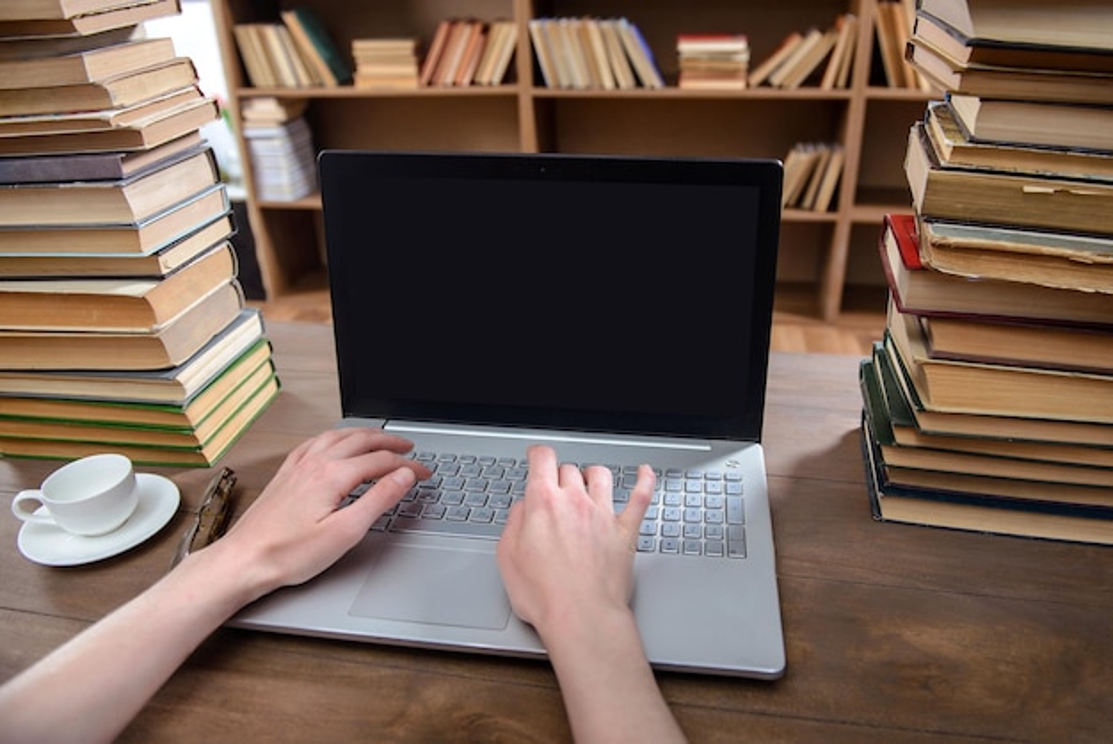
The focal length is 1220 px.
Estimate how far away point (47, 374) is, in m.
1.109
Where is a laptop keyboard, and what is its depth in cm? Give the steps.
Location: (504, 481)
Edge pixels: (354, 492), (742, 513)
Size in the image = √((742 - 354)² + (513 - 492)²) = 389 px
True size ≈ 31.7 cm
Distance from the camera = focal length × true size / size in the image = 1220 × 31.7 / 389 = 99.4 cm
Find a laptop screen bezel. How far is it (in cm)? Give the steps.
Location: (525, 171)
Edge pixels: (329, 260), (770, 299)
Size in the image = √((770 - 329)² + (299 - 260)²) = 443 px
True size ≈ 37.9 cm
Distance from the camera = focal length × true size / size in the image = 1220 × 37.9 / 443 = 104.4 cm
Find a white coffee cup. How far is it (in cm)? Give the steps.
Location: (84, 495)
Edge pixels: (13, 511), (134, 485)
Size in the image = √((134 - 13)² + (511 - 485)²) = 124 px
True size ≈ 10.0 cm
Distance from the camera = focal length × true size / size in the image = 1220 × 10.0 / 124 = 98.4 cm
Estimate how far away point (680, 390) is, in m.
1.060
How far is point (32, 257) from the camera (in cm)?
107.4
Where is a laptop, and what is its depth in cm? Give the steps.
Location: (562, 371)
Edge pixels: (525, 157), (653, 664)
Size in the image = √((653 - 525)² + (664 - 157)²) = 523 px
True size ≈ 44.6 cm
Distance from the camera = focal length × true size / size in the image = 1220 × 44.6 / 523 = 104.0 cm
